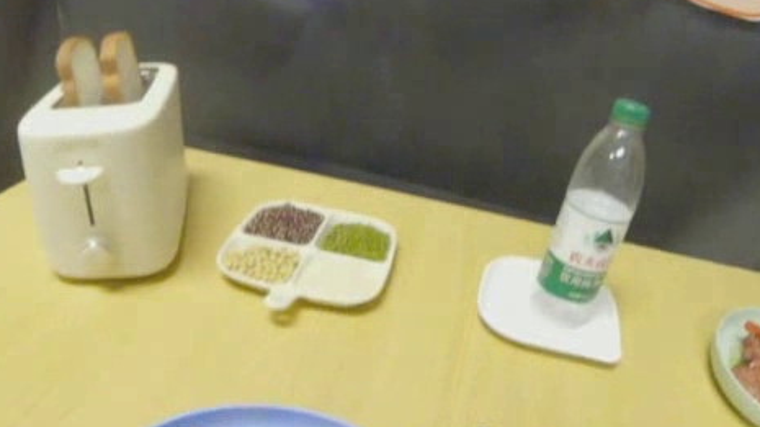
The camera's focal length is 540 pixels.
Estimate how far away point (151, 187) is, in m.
0.437
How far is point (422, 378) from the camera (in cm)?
39.8
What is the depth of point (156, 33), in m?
0.743
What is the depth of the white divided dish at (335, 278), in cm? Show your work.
Real span ≈ 16.4 cm
Edges: (224, 242), (387, 277)
Span in the image = √((387 − 224)² + (277 − 242)²) = 167 px
Depth = focal length × real span / span in the image = 540 × 16.4 / 167 = 53.0 cm
